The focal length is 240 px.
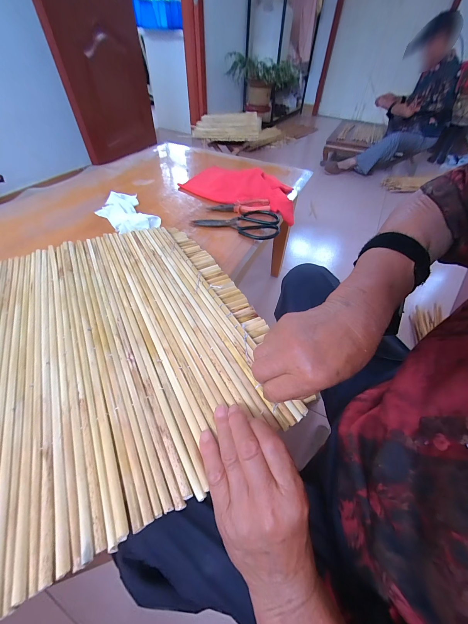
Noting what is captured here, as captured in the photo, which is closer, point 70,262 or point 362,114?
point 70,262

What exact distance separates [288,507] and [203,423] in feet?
0.324

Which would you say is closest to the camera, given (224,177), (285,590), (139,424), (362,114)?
(285,590)

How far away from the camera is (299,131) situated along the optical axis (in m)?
2.172

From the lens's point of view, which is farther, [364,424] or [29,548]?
[364,424]

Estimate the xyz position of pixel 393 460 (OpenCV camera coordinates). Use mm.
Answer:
(146, 136, 219)

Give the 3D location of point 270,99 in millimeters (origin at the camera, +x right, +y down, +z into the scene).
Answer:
(285, -1641, 1844)

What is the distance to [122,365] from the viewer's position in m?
0.277

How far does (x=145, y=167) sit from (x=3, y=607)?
85.8cm

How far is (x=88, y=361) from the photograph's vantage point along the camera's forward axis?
0.279m

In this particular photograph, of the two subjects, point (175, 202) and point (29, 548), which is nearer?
point (29, 548)

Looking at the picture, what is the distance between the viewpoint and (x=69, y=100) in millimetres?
1063

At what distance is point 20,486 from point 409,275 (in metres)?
0.389

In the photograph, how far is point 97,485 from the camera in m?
0.201

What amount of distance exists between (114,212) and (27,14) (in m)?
1.016

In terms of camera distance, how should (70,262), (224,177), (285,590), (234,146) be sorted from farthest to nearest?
(234,146) → (224,177) → (70,262) → (285,590)

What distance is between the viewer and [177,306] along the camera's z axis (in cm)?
34.2

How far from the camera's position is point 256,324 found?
1.083 ft

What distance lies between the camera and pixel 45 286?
0.363 meters

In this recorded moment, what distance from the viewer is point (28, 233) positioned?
480mm

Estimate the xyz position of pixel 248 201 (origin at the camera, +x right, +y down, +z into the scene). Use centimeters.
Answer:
(3.6, -27.0, 58.6)

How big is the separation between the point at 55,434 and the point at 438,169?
2.598 m

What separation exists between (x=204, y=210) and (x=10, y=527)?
586 millimetres
